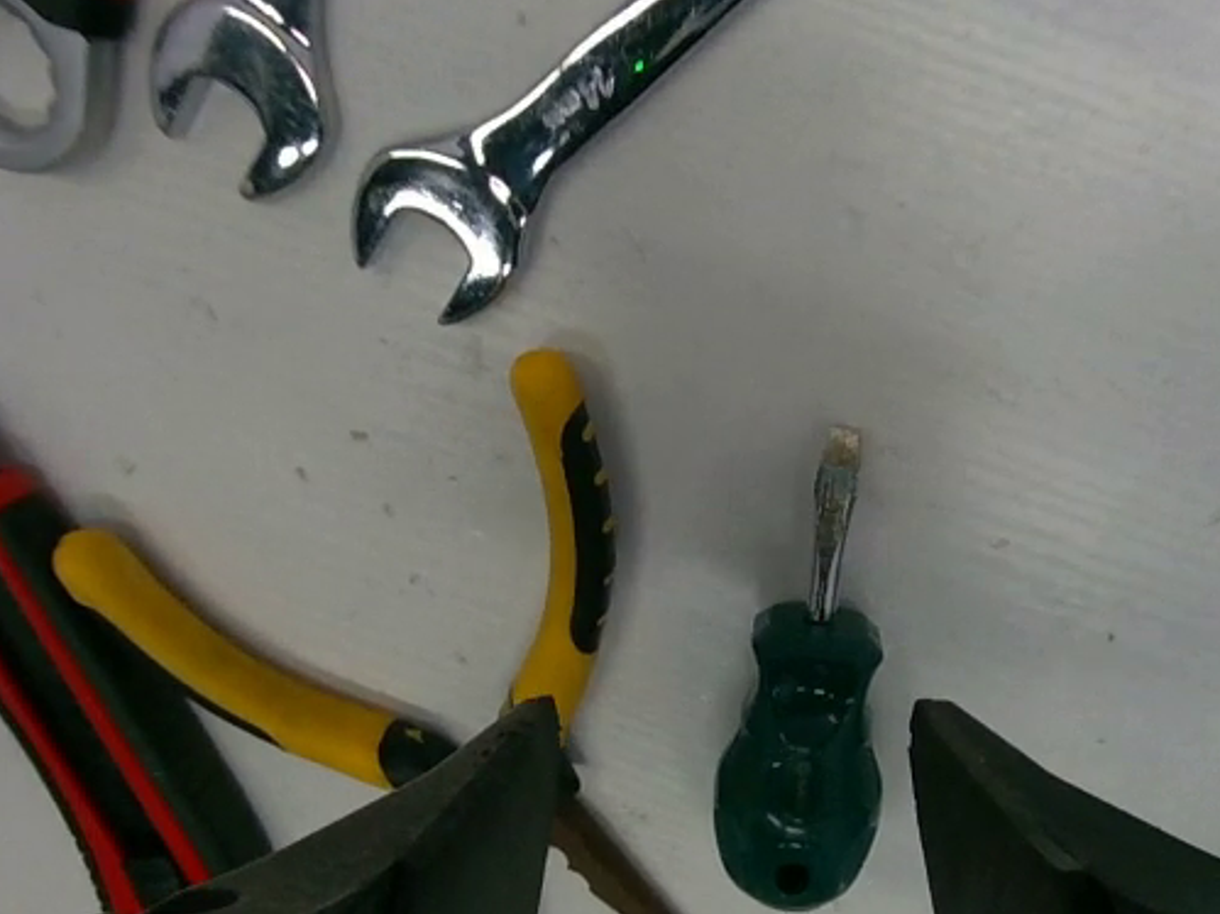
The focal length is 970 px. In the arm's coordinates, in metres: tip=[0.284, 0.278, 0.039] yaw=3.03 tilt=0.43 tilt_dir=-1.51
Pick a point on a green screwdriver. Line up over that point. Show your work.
Green screwdriver: at (800, 766)
Where the gripper would land: (750, 588)
Offset right in the picture ≈ 0.011 m
Offset up in the picture ≈ -0.025 m
Picture right, in the arm's axes = (cos(yaw), sin(yaw)) = (cos(3.03), sin(3.03)) = (-0.994, 0.111)
Picture up, in the arm's axes = (-sin(yaw), cos(yaw)) = (-0.111, -0.994)
Move = offset right · picture right + offset up · picture up = 0.011 · (-0.994, 0.111) + (-0.025) · (-0.111, -0.994) = (-0.008, 0.026) m
Target = tip + move = (0.284, 0.278) + (-0.008, 0.026) = (0.276, 0.304) m
Distance to move = √((-0.008)² + 0.026²) = 0.027 m
Already lined up (within 0.02 m)? 0.027 ≥ 0.02, so no
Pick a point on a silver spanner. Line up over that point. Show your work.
Silver spanner: at (561, 116)
Where the gripper would land: (750, 588)
Offset right in the picture ≈ -0.031 m
Offset up in the picture ≈ 0.086 m
Picture right, in the arm's axes = (cos(yaw), sin(yaw)) = (cos(3.03), sin(3.03)) = (-0.994, 0.111)
Picture up, in the arm's axes = (-sin(yaw), cos(yaw)) = (-0.111, -0.994)
Move = offset right · picture right + offset up · picture up = -0.031 · (-0.994, 0.111) + 0.086 · (-0.111, -0.994) = (0.021, -0.089) m
Target = tip + move = (0.284, 0.278) + (0.021, -0.089) = (0.305, 0.189) m
Distance to move = √(0.021² + (-0.089)²) = 0.091 m
Already lined up (within 0.02 m)? 0.091 ≥ 0.02, so no
